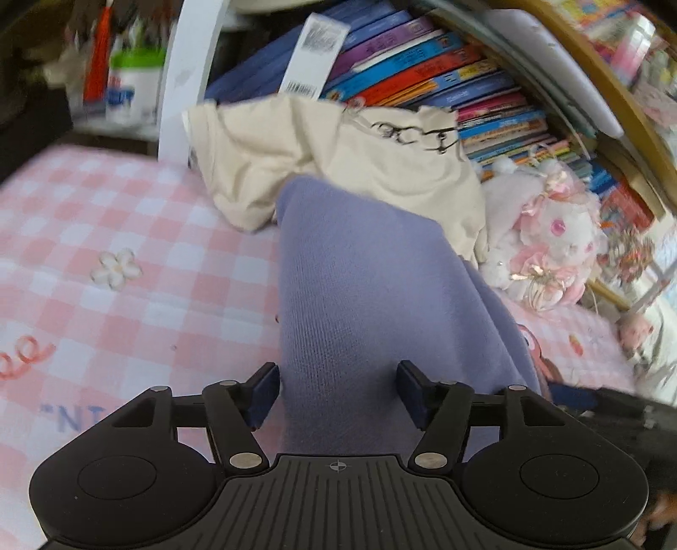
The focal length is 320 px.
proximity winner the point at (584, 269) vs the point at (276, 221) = The point at (276, 221)
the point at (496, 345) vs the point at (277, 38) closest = The point at (496, 345)
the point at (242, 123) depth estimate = 9.6 inches
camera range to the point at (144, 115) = 11.6 inches
